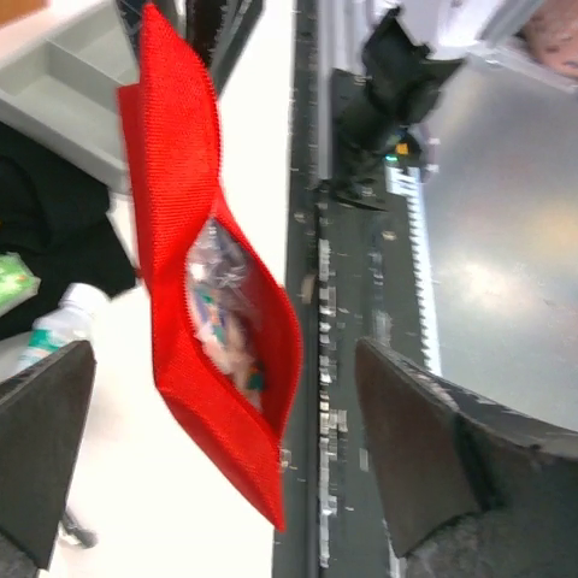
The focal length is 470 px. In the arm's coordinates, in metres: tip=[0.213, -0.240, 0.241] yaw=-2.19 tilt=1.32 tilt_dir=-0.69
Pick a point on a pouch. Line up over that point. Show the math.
Pouch: pixel (198, 217)
Spot straight below the gripper: (203, 369)
Offset right in the image ≈ -0.011 m
Offset up in the image ≈ 0.038 m
Image right, in the arm's axes = (cos(yaw), sin(yaw)) = (cos(-2.19), sin(-2.19)) = (-0.580, -0.814)
Image up, in the arm's axes = (-sin(yaw), cos(yaw)) = (0.814, -0.580)
Move = offset right × image right + offset up × image up = -0.011 × (-0.580, -0.814) + 0.038 × (0.814, -0.580) = (0.037, -0.013) m
Target = tip + move = (0.213, -0.240) + (0.037, -0.013) = (0.250, -0.253) m
Length of the move = √(0.037² + (-0.013)²) = 0.039 m
Lined up before the move (within 0.02 m)? 0.039 ≥ 0.02, so no
